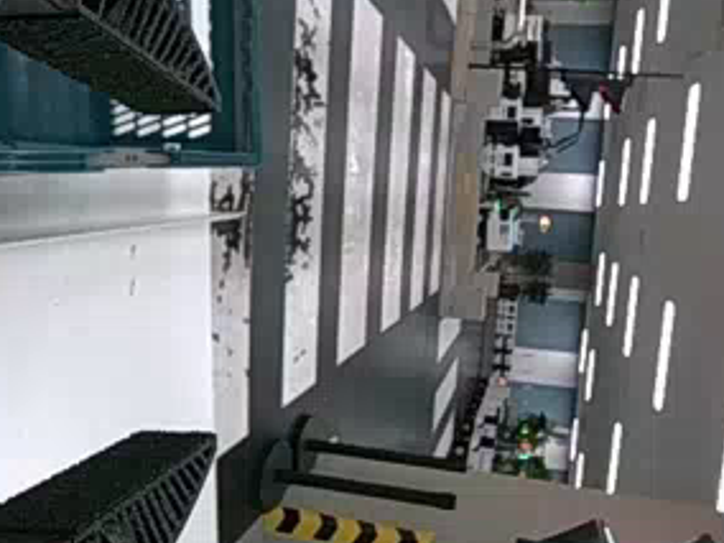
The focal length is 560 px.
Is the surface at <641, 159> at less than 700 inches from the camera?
yes
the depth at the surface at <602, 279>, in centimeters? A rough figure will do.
1145
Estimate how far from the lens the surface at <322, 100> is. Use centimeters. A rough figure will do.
287
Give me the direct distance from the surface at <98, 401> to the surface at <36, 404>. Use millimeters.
69
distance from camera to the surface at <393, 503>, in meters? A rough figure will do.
2.67
